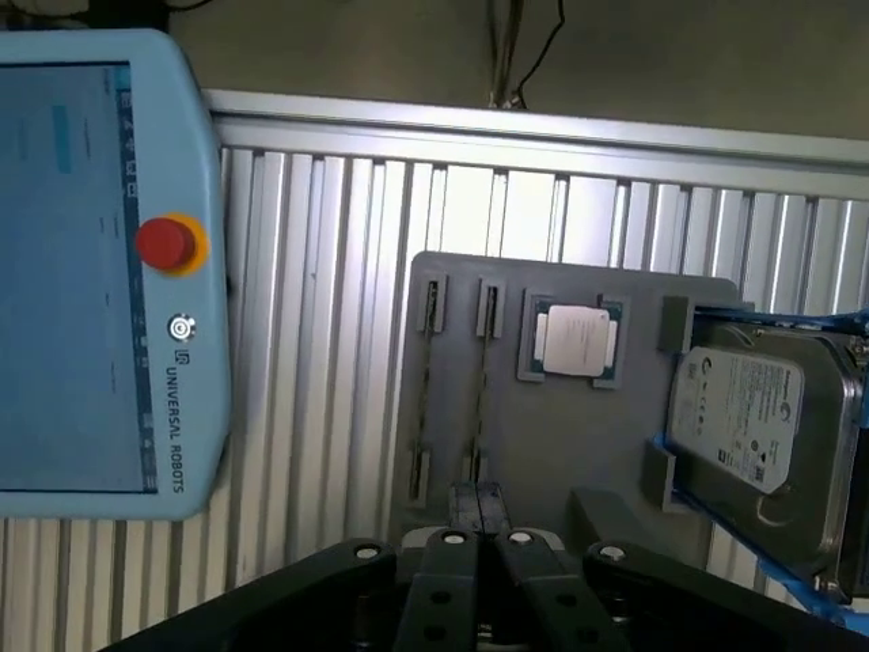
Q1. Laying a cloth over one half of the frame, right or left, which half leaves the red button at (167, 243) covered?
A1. left

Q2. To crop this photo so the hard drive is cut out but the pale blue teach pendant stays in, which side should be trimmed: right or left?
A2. right

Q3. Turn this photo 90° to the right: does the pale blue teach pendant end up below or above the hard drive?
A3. above

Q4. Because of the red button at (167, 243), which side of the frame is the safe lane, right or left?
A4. right

